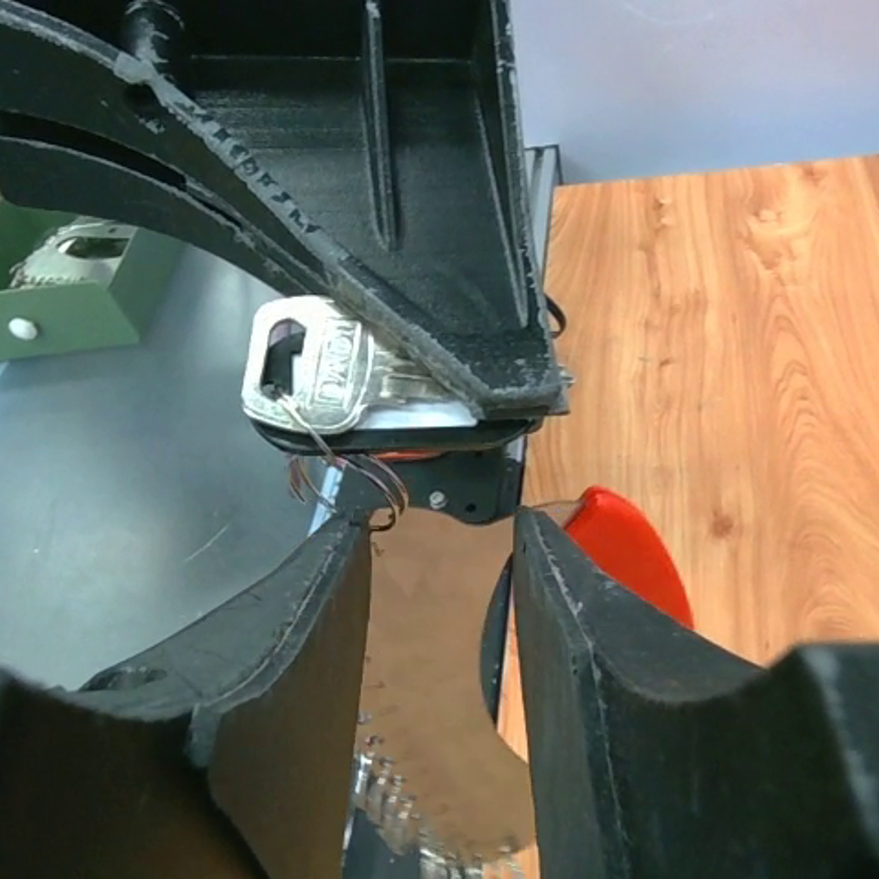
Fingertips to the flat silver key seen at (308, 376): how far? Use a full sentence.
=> The gap between the jaw tips and the flat silver key seen at (308, 376) is about 4.0 centimeters.
